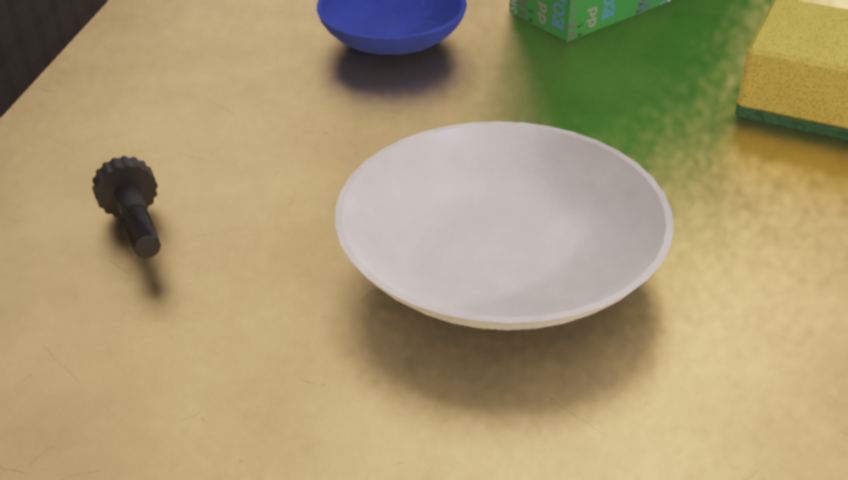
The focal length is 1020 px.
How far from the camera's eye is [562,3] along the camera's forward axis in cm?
60.7

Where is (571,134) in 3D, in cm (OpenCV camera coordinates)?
(7.0, -5.0, 48.0)

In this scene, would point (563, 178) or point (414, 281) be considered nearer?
point (414, 281)

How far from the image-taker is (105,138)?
0.54 m

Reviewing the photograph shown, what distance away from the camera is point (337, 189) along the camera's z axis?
1.634 feet

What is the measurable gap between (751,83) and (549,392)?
234 millimetres

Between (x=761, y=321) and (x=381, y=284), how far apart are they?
0.519ft

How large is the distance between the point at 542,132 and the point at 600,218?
53mm

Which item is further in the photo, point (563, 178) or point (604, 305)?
point (563, 178)

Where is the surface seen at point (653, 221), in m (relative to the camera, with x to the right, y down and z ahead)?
(0.098, -0.008, 0.436)

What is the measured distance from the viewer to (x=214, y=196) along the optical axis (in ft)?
1.62

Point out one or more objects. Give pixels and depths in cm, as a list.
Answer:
- bolt (129, 200): 45.8 cm

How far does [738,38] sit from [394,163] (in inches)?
10.47

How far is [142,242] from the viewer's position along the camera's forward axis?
17.22 inches

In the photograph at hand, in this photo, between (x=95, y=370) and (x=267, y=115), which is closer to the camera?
(x=95, y=370)

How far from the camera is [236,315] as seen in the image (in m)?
0.43

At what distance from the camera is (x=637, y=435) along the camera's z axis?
0.37 meters

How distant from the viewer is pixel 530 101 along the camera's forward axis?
562 millimetres
